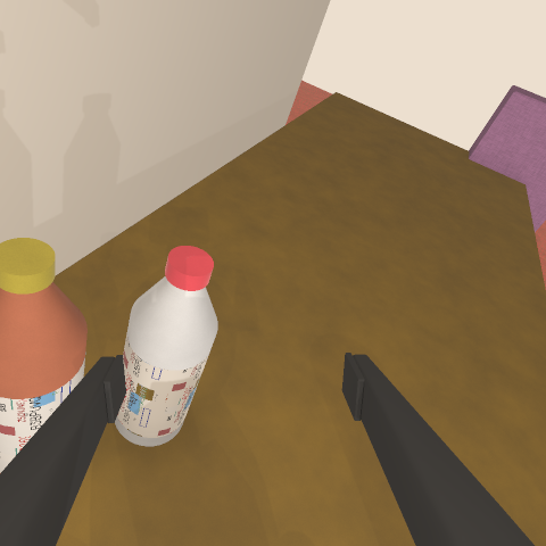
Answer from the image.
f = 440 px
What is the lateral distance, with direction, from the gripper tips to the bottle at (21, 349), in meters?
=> Maybe 0.115 m to the left.
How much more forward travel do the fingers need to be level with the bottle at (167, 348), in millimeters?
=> 142 mm.
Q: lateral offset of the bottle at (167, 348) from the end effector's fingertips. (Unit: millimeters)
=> Best guess: 44 mm to the left.
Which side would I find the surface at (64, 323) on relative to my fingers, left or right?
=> Going by the photo, left.
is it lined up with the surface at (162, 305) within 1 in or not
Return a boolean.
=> False
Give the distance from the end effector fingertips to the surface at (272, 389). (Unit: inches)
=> Estimated at 13.2 in.
